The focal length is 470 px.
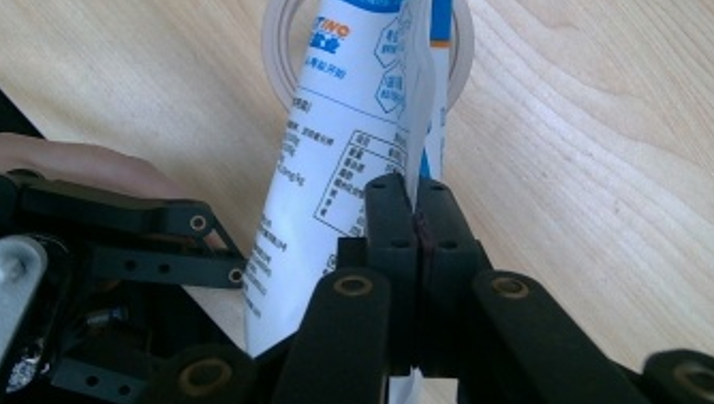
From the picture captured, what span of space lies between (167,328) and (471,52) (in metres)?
0.247

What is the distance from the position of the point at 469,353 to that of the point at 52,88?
0.284m

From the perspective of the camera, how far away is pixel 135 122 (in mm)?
265

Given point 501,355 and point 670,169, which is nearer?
point 501,355

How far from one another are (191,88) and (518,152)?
19.0 centimetres

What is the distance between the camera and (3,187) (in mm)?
130

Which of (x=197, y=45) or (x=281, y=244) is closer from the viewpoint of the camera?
(x=281, y=244)

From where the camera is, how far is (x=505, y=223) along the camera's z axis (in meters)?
0.265

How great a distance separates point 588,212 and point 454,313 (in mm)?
217

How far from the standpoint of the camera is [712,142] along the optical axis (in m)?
0.264

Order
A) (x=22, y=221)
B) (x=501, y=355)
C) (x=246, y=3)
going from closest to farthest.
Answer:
(x=501, y=355) → (x=22, y=221) → (x=246, y=3)

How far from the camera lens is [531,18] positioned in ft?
0.861

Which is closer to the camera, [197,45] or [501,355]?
[501,355]

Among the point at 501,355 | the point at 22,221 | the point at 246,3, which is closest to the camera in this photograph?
the point at 501,355

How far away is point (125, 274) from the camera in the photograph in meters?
0.147

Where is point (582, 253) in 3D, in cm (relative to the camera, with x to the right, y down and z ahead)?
(13.0, 3.0, 26.6)

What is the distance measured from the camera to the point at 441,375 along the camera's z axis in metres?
0.085

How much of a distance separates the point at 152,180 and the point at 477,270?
0.140m

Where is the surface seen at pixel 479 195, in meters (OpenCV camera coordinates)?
(0.070, -0.004, 0.265)

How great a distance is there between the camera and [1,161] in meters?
0.158

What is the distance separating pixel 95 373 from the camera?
0.149 meters

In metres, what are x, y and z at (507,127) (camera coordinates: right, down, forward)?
(0.086, -0.043, 0.264)
